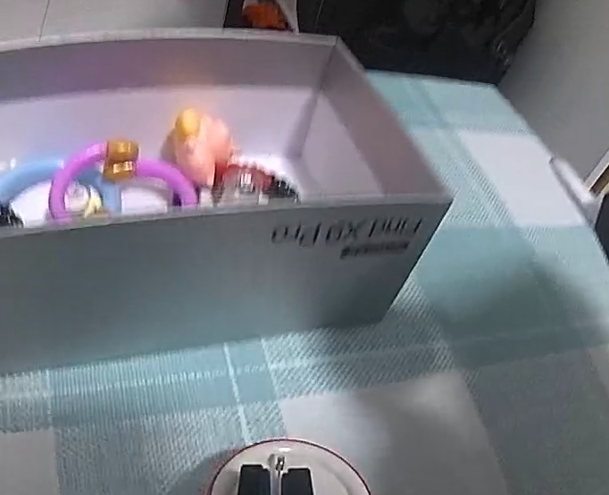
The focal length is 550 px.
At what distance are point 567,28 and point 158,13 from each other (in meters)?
1.03

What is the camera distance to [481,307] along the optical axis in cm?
21.9

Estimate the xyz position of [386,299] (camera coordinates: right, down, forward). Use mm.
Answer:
(28, 18, 189)

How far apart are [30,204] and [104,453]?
0.345 ft

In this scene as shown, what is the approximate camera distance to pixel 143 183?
21.4 centimetres

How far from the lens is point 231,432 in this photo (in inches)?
6.23

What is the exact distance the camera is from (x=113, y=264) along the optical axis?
0.13m

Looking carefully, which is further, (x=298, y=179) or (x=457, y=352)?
(x=298, y=179)

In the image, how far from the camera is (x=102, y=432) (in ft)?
0.48

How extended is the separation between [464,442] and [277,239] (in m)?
0.10

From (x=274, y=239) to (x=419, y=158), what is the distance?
0.06 m

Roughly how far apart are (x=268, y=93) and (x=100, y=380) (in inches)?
5.17

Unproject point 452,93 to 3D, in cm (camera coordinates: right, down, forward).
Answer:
(9.5, -10.3, 34.1)

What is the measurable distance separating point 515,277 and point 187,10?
1241mm

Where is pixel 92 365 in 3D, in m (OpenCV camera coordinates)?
(-0.067, 0.036, 0.161)

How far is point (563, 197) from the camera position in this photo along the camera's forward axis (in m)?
0.29

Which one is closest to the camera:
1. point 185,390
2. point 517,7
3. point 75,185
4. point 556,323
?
point 185,390

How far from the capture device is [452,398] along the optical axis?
0.19 m

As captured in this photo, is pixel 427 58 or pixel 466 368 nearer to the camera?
pixel 466 368

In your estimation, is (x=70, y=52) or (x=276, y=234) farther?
(x=70, y=52)

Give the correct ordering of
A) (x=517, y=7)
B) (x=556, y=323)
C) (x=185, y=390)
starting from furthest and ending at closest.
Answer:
(x=517, y=7) → (x=556, y=323) → (x=185, y=390)

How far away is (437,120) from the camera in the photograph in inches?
12.28

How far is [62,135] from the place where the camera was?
0.654ft
